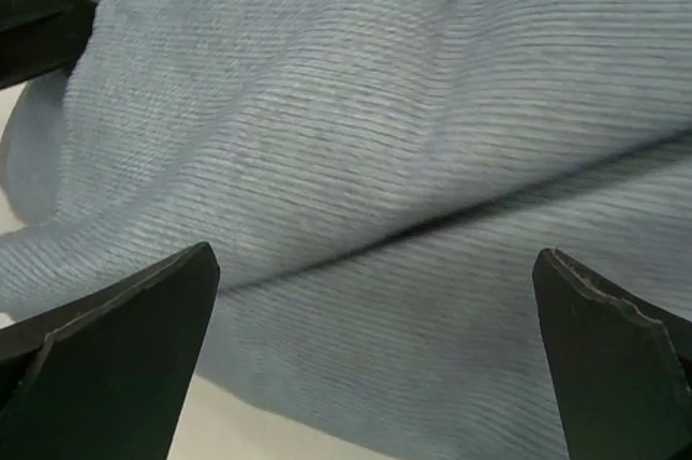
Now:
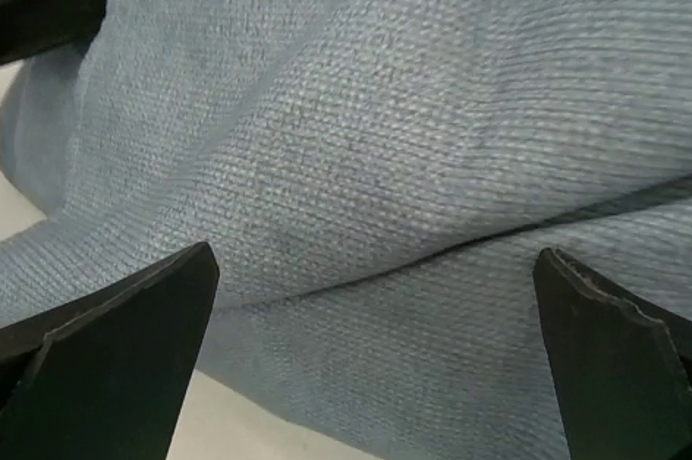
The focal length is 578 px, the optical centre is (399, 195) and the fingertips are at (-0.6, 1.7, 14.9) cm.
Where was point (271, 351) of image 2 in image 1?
[245, 344]
